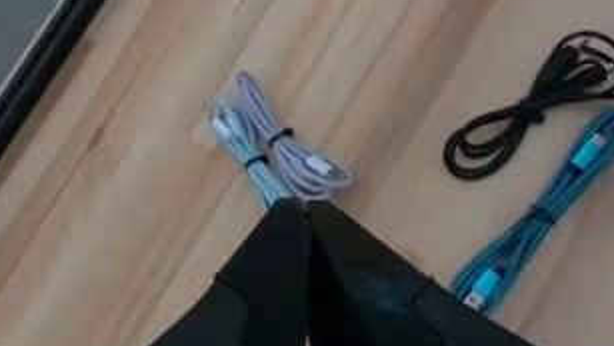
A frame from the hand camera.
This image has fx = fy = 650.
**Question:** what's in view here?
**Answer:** Four bundled cables on a wooden surface, black gripper fingers at the bottom, and a dark edge of something at the top left.

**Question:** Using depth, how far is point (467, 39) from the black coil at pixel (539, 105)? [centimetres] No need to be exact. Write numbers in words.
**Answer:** Seven centimetres.

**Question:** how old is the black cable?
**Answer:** Can't tell from a photo.

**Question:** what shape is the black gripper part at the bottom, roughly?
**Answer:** Wedge, narrowing toward the top

